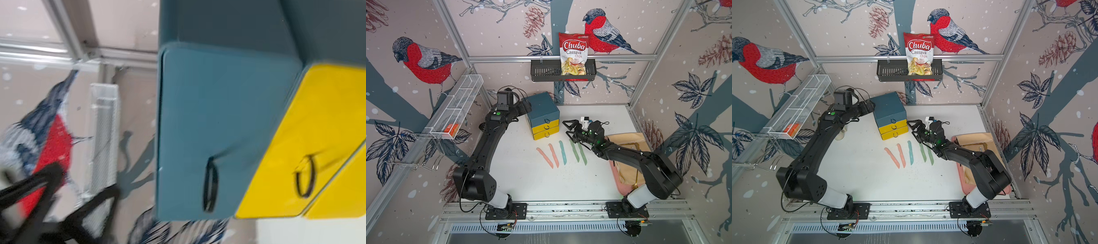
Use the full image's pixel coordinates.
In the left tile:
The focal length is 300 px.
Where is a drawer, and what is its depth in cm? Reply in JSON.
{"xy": [206, 130], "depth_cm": 18.6}
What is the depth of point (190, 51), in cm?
13.8
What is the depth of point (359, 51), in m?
0.166
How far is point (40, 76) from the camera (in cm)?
70.3
